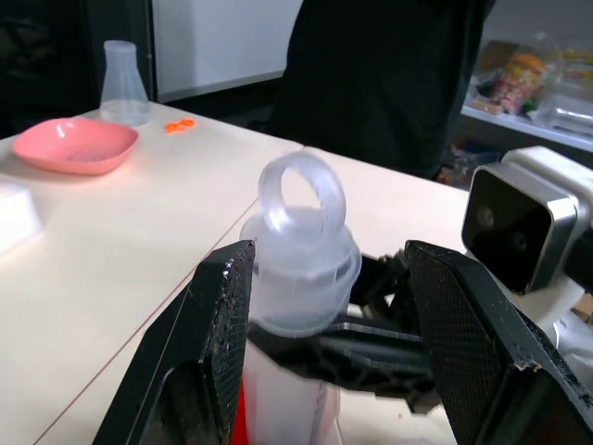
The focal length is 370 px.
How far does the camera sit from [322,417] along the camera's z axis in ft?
0.55

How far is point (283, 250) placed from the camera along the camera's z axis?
0.332ft

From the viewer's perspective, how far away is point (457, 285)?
2.90 inches

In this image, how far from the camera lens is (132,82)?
0.63m

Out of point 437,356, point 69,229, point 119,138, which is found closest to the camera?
point 437,356

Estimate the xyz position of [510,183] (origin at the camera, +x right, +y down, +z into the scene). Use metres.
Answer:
(0.078, -0.015, 0.131)

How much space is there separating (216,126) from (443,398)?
0.71 metres

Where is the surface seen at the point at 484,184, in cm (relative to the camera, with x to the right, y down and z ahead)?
(7.5, -1.6, 14.4)

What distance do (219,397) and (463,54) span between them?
74.8cm

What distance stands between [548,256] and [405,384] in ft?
0.21

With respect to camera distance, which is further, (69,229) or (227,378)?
(69,229)

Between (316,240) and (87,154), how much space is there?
54.1cm

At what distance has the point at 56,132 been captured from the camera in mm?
529

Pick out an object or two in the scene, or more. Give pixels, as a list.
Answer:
- plunger ring (302, 194)

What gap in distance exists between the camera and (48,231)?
392 mm

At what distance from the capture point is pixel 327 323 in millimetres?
103

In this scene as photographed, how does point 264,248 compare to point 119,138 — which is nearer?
point 264,248

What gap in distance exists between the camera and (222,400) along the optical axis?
0.07 metres
